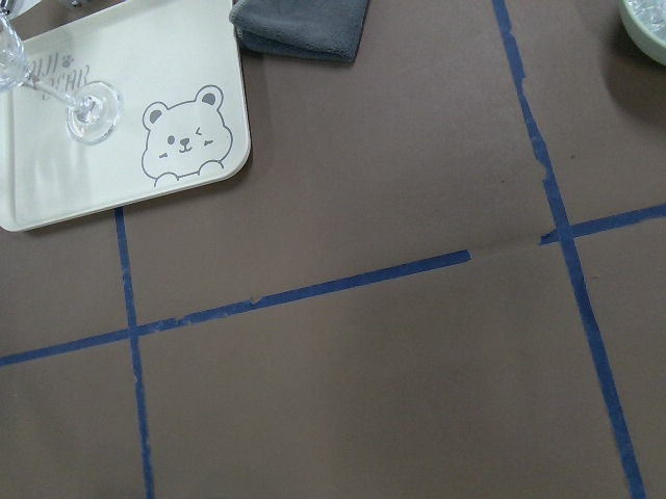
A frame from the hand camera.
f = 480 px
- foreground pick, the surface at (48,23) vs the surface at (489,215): surface at (489,215)
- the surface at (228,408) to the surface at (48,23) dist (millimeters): 486
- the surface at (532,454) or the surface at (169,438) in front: surface at (532,454)
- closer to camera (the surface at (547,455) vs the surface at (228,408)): surface at (547,455)
